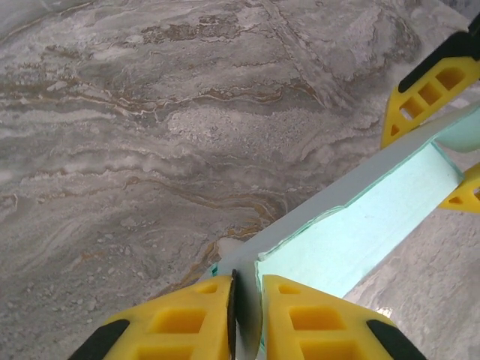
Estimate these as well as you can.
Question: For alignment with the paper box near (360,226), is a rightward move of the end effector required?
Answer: yes

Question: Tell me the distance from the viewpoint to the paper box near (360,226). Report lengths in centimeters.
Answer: 13.1 centimeters

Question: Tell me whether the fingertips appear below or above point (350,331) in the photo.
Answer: above

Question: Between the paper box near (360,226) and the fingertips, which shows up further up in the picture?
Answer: the paper box near (360,226)

